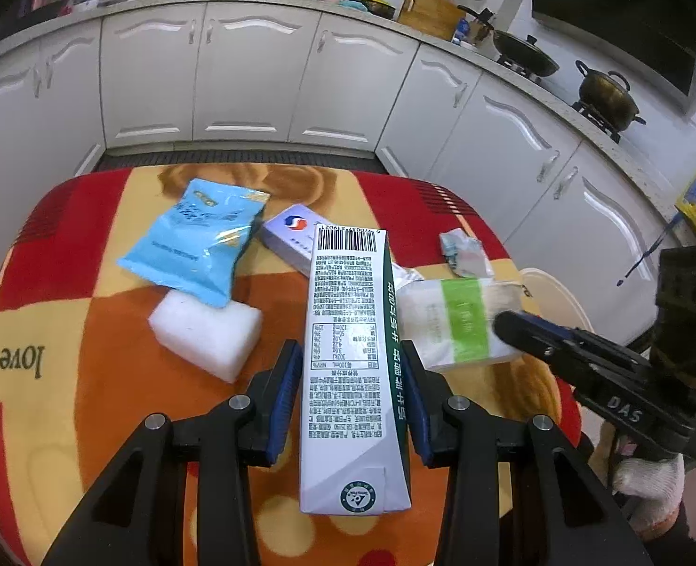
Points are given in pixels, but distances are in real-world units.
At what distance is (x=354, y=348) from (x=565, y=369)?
4.27 inches

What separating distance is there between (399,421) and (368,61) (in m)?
1.358

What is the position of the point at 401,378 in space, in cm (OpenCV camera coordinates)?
(1.9, 3.4, 9.7)

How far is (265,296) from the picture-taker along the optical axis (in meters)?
0.199

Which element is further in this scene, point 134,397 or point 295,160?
point 295,160

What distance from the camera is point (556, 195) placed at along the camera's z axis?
0.581m

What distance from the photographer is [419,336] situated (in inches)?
6.24

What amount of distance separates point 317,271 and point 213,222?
0.297 feet

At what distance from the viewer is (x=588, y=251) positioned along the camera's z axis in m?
0.513

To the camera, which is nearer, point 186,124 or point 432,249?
point 432,249

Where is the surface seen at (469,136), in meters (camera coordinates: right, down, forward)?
(0.414, -0.498, 0.833)

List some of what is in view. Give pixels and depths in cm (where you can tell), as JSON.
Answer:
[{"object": "blue snack bag", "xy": [193, 245], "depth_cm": 15.2}, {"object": "patterned tablecloth", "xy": [46, 396]}, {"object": "white foam block", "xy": [205, 334], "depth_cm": 13.9}, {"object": "milk carton", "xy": [353, 371], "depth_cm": 9.4}]

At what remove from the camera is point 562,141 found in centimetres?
52.5

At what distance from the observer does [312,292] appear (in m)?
0.111

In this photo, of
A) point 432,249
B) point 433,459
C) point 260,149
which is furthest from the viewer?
point 260,149

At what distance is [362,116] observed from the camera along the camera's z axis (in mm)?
1230

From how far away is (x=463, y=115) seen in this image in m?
0.834

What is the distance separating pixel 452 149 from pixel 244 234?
986 millimetres
